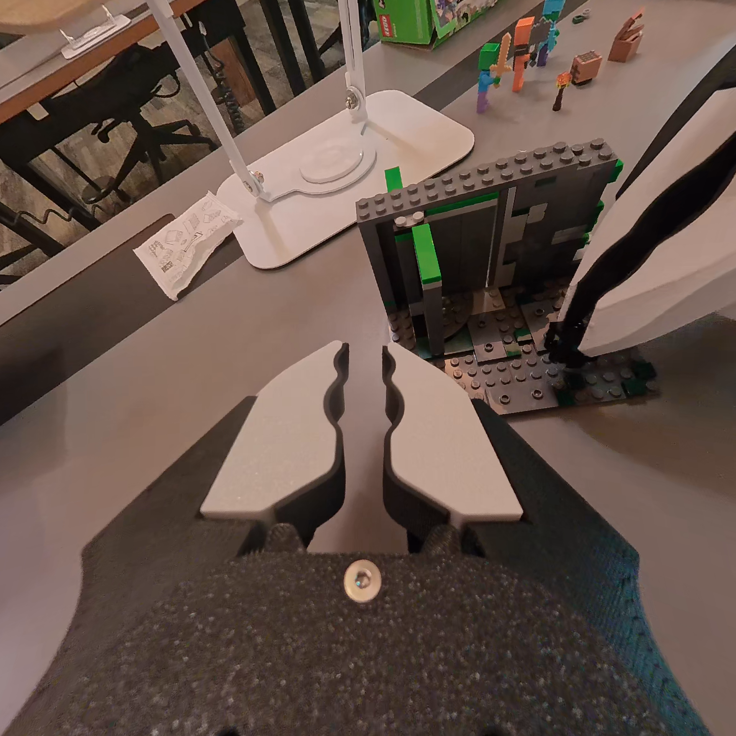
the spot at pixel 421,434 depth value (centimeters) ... 8.2
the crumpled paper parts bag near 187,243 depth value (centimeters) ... 29.4
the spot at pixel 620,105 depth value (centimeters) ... 24.9
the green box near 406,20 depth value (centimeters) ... 35.6
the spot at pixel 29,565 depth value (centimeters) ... 19.3
